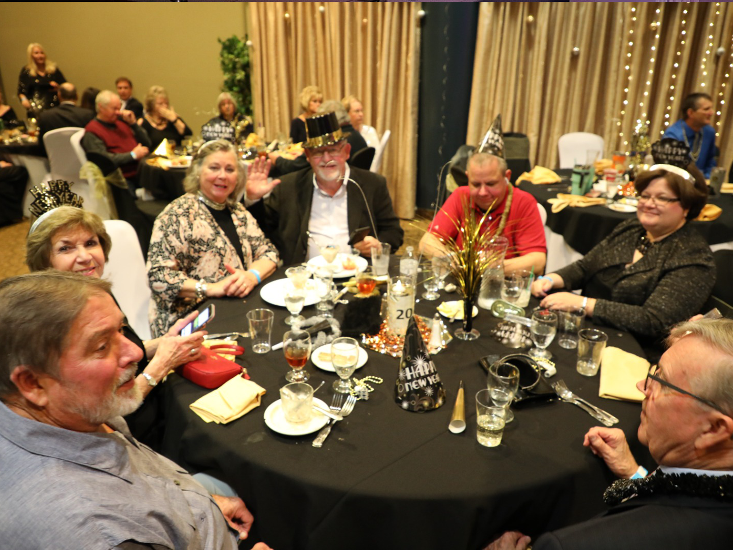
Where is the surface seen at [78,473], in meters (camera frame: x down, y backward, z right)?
(0.43, -1.15, -0.62)

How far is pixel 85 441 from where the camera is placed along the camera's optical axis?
1.18m

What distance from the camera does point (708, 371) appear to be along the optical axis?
1212 mm

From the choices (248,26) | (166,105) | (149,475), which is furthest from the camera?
(248,26)

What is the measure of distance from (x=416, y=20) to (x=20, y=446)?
20.3 feet

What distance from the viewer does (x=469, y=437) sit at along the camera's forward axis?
1.59 m

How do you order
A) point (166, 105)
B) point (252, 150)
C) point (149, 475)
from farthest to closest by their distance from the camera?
point (166, 105) → point (252, 150) → point (149, 475)

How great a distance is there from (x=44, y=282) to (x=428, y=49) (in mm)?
5861

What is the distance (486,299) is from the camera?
2391 mm

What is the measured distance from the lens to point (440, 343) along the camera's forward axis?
206 cm

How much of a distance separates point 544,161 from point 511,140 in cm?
92

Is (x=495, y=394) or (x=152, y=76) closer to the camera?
(x=495, y=394)

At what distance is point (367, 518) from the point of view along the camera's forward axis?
1.41 metres

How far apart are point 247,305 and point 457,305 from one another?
94cm

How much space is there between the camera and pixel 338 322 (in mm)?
2207

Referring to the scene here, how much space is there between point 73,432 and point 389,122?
6.31m

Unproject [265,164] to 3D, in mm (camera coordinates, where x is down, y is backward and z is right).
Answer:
(-715, -3463, -658)

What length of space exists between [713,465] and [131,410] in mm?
1416

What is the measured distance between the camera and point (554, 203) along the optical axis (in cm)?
419

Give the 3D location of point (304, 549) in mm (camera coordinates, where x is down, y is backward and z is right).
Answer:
(783, -1521, -176)

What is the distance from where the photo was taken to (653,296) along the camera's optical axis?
2318 millimetres

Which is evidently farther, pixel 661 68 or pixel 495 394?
pixel 661 68

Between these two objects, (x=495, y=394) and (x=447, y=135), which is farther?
(x=447, y=135)
